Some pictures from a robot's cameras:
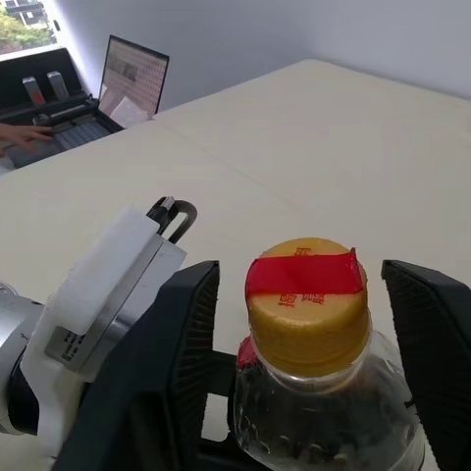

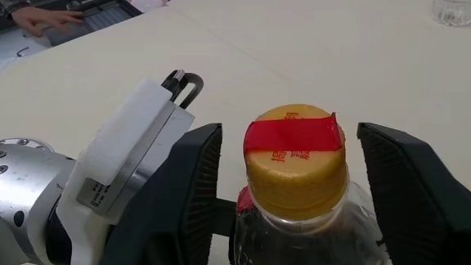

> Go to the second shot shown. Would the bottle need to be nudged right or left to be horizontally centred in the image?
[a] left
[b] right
[a] left
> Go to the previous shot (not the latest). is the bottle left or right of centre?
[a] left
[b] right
[b] right
